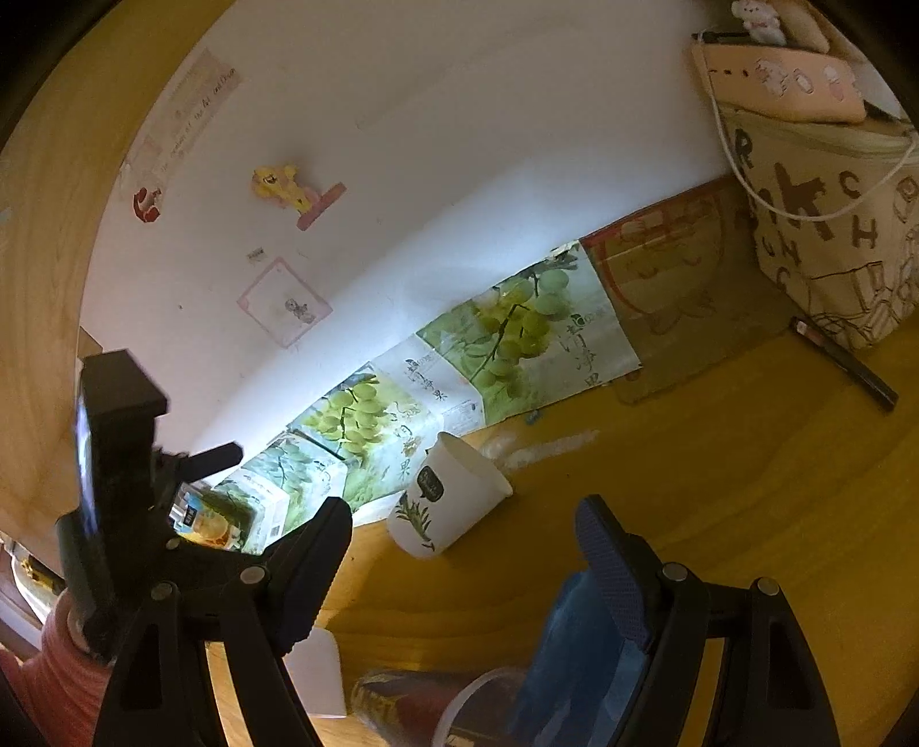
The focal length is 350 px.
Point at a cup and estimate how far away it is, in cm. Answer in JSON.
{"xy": [458, 486], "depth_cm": 23.9}
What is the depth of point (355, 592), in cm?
31.2
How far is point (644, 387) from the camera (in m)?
0.253
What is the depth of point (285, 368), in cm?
32.9
